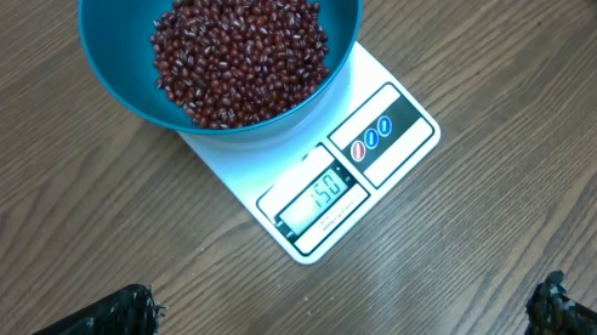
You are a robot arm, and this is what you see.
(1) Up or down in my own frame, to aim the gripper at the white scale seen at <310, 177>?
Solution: down
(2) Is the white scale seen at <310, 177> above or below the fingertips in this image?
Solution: above
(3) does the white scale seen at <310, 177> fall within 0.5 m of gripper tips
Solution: yes
